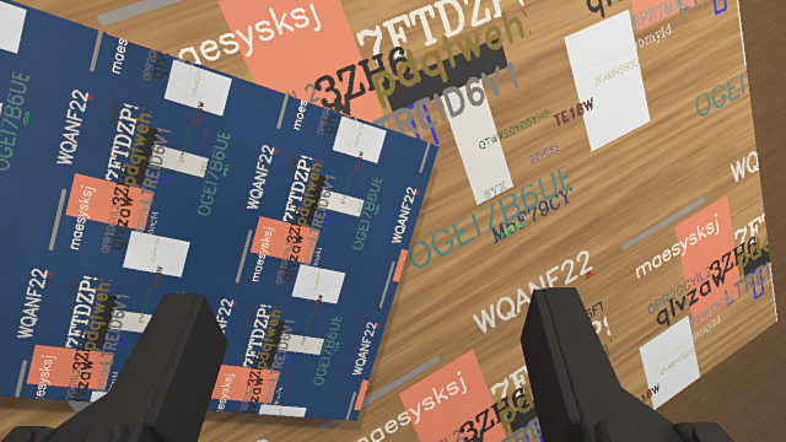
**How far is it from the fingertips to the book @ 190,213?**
125 millimeters

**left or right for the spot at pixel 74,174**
Left

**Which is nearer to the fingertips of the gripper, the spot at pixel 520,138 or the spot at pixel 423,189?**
The spot at pixel 423,189

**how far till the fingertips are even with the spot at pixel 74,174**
80 millimeters

